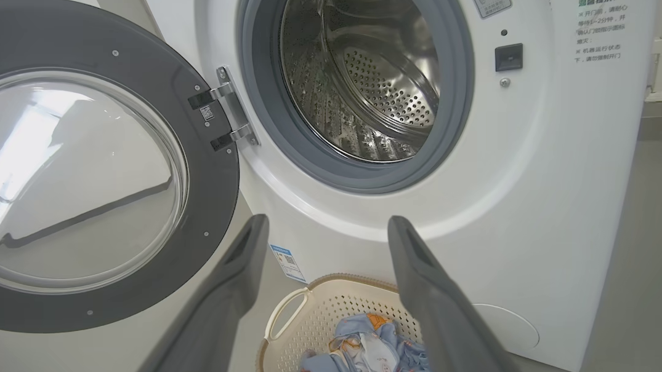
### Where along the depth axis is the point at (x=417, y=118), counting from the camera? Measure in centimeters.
66.0 cm

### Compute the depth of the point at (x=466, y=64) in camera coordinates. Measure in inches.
11.2 in

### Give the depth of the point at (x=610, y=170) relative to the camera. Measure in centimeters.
25.6 cm

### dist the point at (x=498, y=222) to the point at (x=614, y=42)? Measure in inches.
7.7 in

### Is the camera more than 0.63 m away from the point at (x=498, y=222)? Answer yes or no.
No

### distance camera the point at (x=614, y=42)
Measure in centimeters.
20.9 cm

